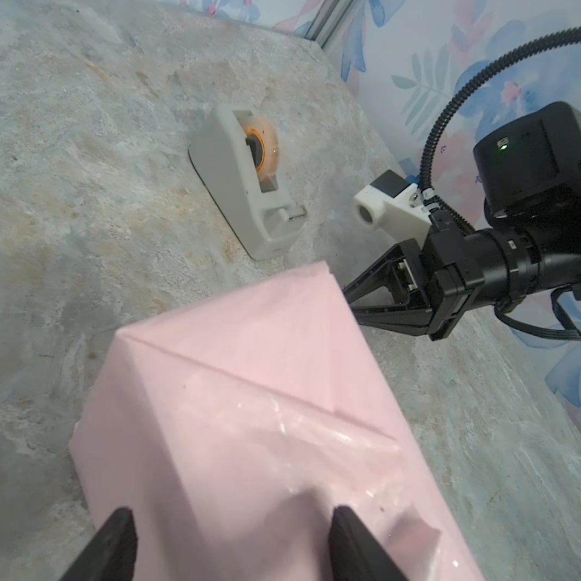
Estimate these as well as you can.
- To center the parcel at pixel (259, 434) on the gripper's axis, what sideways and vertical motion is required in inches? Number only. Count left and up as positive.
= -0.2, 0.8
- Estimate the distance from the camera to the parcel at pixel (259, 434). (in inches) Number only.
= 3.6
